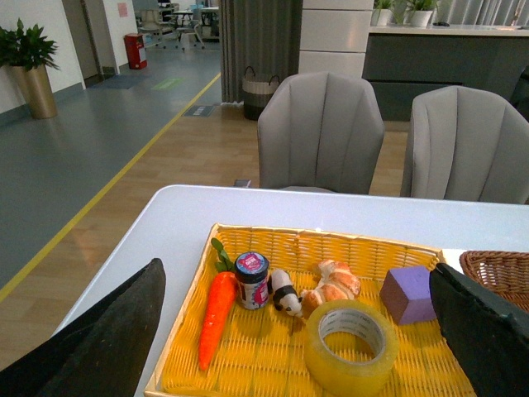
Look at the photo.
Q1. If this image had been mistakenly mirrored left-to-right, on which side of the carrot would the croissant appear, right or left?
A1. left

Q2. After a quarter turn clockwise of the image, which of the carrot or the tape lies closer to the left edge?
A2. the tape

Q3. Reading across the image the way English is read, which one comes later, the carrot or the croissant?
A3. the croissant

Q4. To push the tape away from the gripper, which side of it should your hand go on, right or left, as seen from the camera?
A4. left

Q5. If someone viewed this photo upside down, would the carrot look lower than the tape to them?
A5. yes

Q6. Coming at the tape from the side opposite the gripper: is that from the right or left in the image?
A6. right

